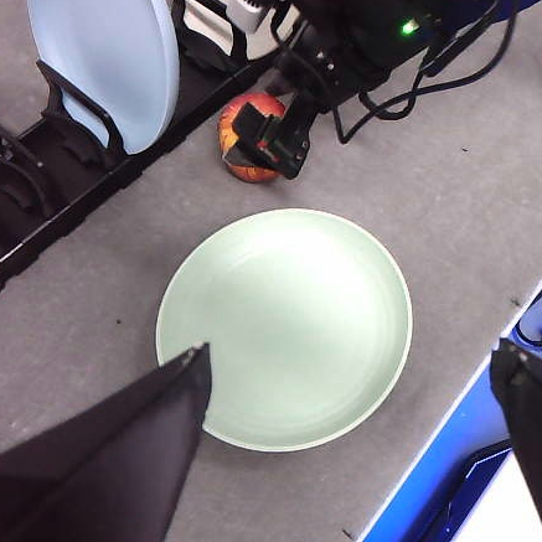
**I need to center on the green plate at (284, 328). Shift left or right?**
left

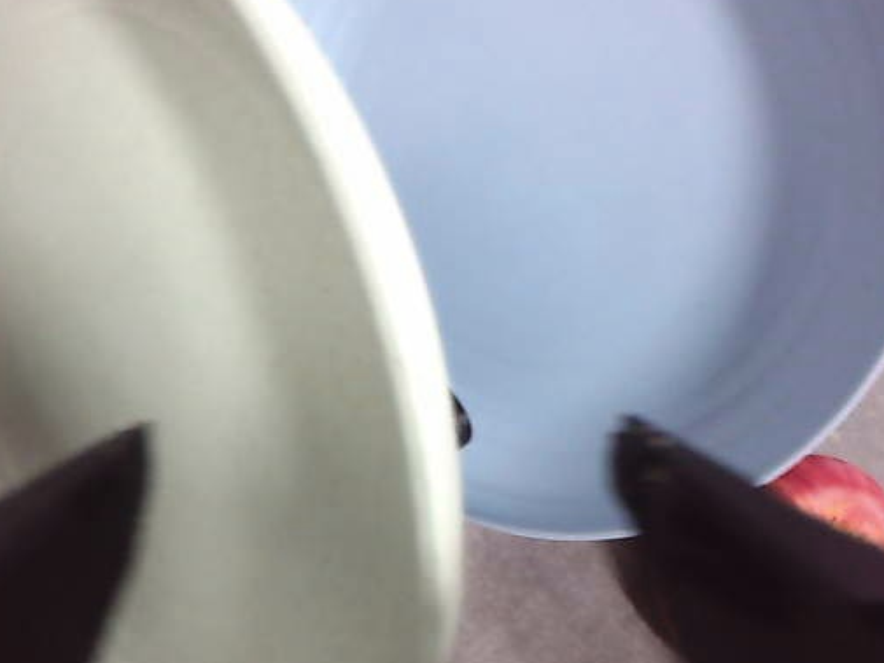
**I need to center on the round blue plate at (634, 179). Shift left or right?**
right

